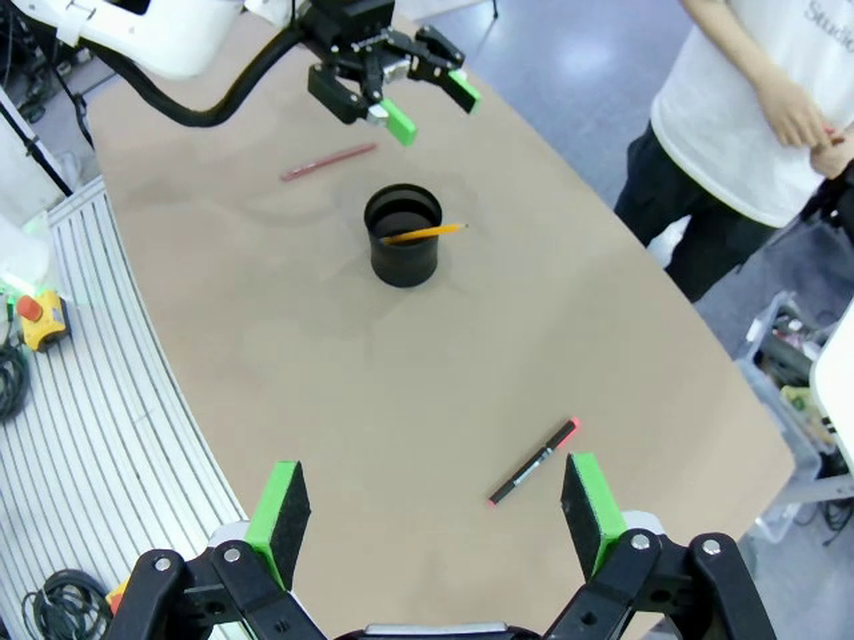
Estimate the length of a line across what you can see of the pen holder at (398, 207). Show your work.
Physical size ≈ 12.0 cm
Opposite edges: (402, 184), (402, 287)
Apparent size = 287 - 184 = 103 px
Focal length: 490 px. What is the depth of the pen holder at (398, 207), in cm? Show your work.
Distance from the camera = focal length * physical size / apparent size = 490 * 12.0 / 103 = 57.1 cm
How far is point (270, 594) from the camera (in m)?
0.086
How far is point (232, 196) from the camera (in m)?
0.623
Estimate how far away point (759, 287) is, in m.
1.639
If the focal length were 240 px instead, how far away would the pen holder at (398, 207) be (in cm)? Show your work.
Distance from the camera = focal length * physical size / apparent size = 240 * 12.0 / 103 = 28.0 cm
